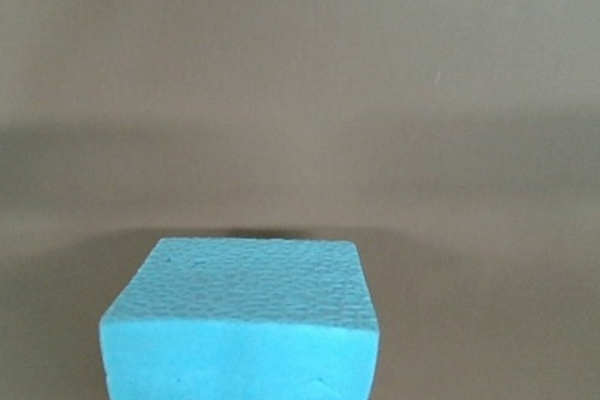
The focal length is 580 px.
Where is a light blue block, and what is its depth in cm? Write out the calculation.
Pixel: (240, 340)
Edge pixels: (108, 391), (369, 391)
Apparent size = 369 - 108 = 261 px
Actual size ~ 5.7 cm
Depth = focal length * actual size / apparent size = 580 * 5.7 / 261 = 12.7 cm
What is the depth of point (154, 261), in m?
0.15
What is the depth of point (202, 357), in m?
0.12
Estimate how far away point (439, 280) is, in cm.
21.3
